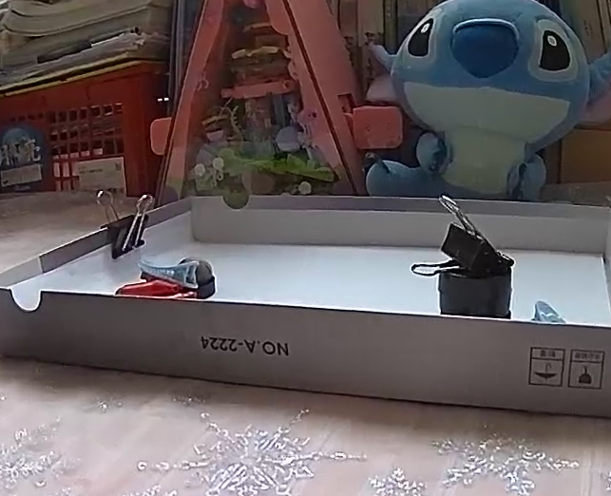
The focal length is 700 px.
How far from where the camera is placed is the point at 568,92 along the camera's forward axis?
483 mm

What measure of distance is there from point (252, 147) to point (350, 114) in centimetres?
8.3

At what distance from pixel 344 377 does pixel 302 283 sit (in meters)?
0.15

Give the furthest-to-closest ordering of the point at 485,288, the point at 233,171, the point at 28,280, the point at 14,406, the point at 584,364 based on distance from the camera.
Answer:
the point at 233,171 > the point at 28,280 > the point at 485,288 > the point at 14,406 > the point at 584,364

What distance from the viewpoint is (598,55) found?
0.61 m

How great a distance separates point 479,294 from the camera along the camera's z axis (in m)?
0.31

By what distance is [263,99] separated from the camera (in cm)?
57.0

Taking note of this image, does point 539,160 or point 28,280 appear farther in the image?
point 539,160

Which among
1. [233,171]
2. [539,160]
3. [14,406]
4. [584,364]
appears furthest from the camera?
[233,171]

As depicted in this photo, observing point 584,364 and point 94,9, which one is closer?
point 584,364

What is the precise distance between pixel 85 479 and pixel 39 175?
0.60 metres

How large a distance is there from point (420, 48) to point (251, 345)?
322mm

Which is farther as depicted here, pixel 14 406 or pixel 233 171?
pixel 233 171

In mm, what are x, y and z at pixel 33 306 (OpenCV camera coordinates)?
(-126, 23, 309)

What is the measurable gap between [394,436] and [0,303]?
0.652 feet

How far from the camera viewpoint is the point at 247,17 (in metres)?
0.56

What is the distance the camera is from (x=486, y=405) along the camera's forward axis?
246 mm

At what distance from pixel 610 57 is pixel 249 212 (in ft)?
1.02

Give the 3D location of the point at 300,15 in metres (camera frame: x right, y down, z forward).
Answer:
(-0.010, -0.182, 0.539)

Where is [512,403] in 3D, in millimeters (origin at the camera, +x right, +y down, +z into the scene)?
(74, 55, 242)

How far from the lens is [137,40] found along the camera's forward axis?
65.6cm

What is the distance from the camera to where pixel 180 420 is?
0.25 meters

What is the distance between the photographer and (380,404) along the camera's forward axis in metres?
0.26
